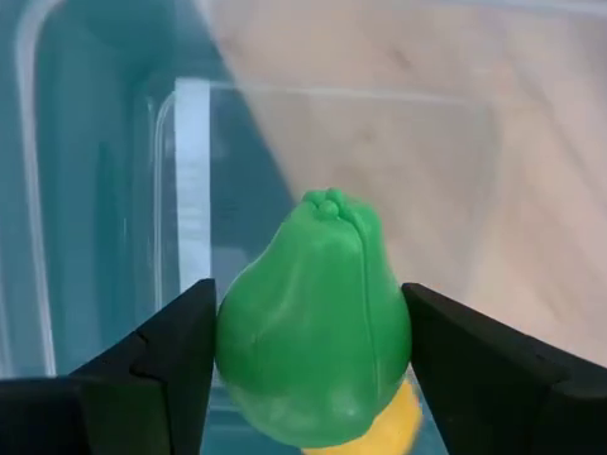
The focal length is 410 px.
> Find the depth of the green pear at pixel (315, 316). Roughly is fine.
About 8cm.
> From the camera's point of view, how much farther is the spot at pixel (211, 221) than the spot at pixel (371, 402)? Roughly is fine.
About 7cm.
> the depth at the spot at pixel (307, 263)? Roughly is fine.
About 8cm.
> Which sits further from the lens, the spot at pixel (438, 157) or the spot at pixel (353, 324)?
The spot at pixel (438, 157).
